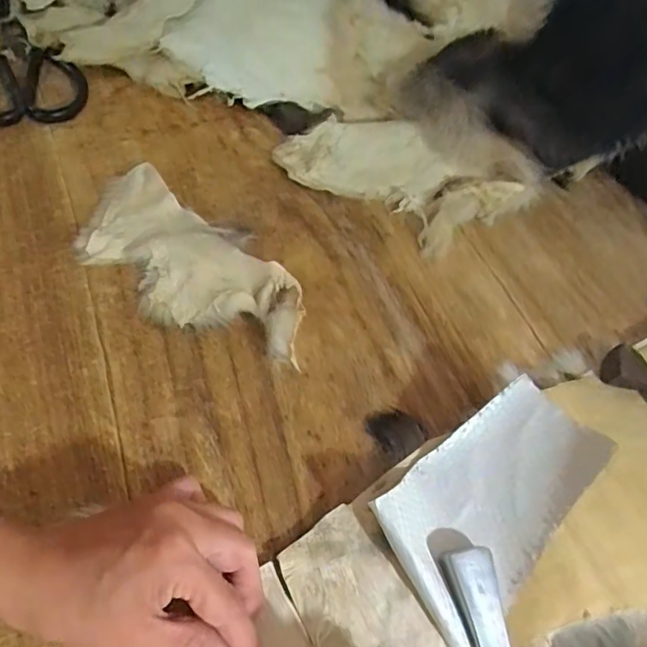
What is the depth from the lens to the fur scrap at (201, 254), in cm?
37.0
